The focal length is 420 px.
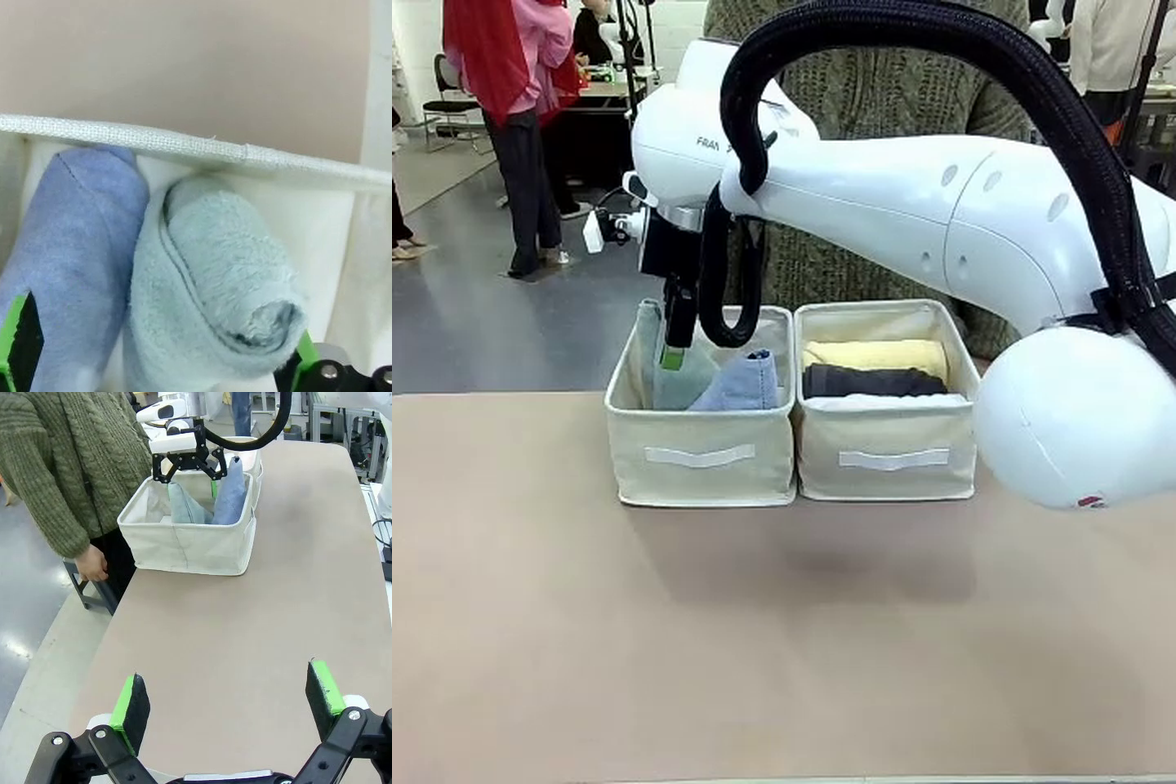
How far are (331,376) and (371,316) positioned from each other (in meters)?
0.199

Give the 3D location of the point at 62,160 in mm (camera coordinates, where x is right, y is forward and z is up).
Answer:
(-86, 260, 23)

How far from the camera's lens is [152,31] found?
29.0 cm

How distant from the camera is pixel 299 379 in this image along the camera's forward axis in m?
0.094

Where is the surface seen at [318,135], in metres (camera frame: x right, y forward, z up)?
(0.096, 0.313, 0.046)

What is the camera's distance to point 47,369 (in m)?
0.180

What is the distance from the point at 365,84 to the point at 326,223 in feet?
0.384

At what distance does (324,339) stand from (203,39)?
256 mm

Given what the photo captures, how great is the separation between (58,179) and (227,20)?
6.71 inches

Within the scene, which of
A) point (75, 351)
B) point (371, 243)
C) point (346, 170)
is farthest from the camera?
point (371, 243)

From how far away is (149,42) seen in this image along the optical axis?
290mm

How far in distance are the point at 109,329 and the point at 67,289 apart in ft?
0.136

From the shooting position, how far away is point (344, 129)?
31.6 centimetres

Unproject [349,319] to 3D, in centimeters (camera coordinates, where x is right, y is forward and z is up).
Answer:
(11.7, 29.0, -9.1)

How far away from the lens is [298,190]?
30.8 cm

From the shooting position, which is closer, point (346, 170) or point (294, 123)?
point (346, 170)

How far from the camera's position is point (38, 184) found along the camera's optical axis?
28.4 cm

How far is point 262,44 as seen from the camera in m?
0.301

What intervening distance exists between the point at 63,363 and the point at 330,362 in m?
0.141

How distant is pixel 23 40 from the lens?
27.8 centimetres

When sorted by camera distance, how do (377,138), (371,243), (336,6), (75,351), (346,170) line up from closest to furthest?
1. (346,170)
2. (75,351)
3. (371,243)
4. (336,6)
5. (377,138)

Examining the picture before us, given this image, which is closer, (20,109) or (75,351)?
(75,351)
